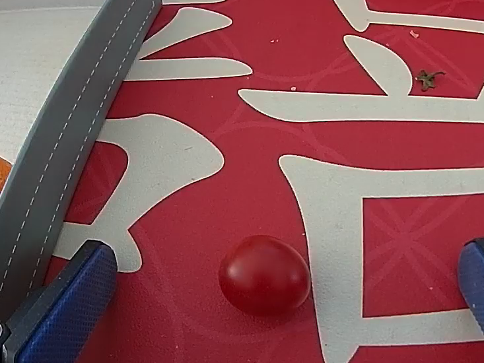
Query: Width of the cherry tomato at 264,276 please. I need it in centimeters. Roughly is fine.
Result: 2 centimeters
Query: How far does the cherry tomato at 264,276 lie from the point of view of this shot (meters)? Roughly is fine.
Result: 0.09 meters
